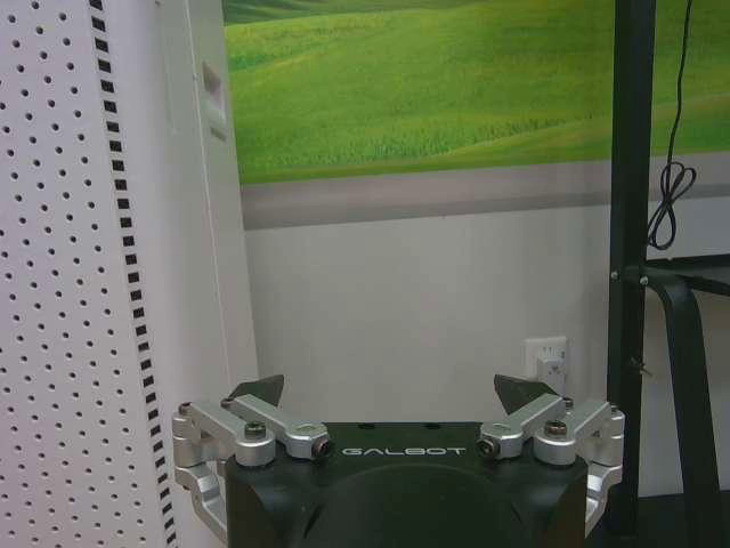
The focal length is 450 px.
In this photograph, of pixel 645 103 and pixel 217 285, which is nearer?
pixel 217 285

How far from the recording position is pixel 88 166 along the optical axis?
326mm

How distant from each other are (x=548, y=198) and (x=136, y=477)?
807mm

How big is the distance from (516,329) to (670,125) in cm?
48.8

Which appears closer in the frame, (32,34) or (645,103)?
(32,34)

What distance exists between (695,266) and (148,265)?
2.689 feet

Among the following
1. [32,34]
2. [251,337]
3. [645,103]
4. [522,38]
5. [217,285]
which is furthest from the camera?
[522,38]

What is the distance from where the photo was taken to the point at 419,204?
0.87 m

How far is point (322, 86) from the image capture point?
2.718 feet

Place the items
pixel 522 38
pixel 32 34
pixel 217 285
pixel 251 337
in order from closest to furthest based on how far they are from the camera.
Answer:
1. pixel 32 34
2. pixel 217 285
3. pixel 251 337
4. pixel 522 38

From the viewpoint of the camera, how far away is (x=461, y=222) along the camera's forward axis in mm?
873

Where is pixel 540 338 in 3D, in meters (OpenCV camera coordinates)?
(0.351, 0.123, 0.912)

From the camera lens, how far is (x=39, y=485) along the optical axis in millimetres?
360

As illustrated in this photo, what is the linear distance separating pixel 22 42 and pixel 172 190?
0.14 metres

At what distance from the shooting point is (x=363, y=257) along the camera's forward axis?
0.88 metres

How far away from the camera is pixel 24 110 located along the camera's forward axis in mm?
319

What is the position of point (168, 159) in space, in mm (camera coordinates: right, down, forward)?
(-161, -96, 363)

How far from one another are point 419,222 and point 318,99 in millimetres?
295

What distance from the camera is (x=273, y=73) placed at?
0.82 m

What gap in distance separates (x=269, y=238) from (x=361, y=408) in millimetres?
391

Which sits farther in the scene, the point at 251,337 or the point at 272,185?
the point at 272,185

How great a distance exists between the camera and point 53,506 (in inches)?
14.28

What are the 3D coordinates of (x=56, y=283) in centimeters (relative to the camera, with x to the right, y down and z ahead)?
(-23.6, 0.4, 33.7)
